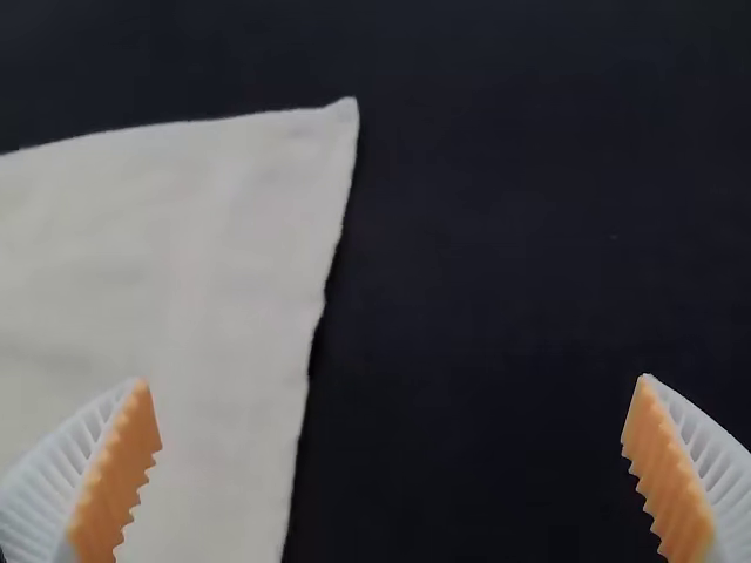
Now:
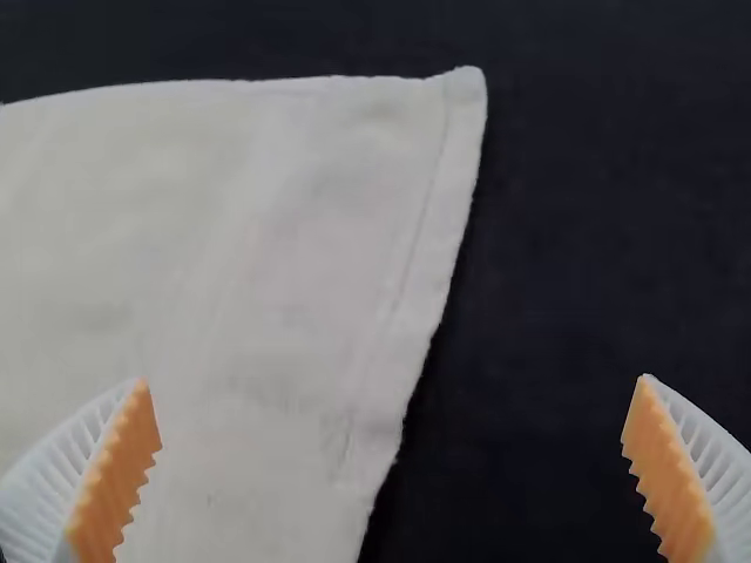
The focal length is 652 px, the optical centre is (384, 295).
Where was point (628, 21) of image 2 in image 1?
[459, 49]
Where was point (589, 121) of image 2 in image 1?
[426, 123]
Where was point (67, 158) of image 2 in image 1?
[79, 186]
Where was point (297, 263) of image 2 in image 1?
[250, 231]
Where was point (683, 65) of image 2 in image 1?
[496, 74]
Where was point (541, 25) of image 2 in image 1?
[397, 61]
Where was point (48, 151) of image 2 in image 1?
[62, 183]
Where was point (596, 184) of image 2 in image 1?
[430, 161]
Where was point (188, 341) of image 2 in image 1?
[187, 286]
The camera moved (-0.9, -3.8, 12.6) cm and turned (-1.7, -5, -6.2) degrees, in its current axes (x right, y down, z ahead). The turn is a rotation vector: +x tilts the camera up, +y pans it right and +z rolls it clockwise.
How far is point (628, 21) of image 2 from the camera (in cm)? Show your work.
Same point in image 1: (459, 49)
Lens distortion: too large to triangulate
Estimated depth ≈ 22.8 cm
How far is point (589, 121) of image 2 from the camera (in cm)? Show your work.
Same point in image 1: (426, 123)
Lens distortion: too large to triangulate
Estimated depth ≈ 20.7 cm
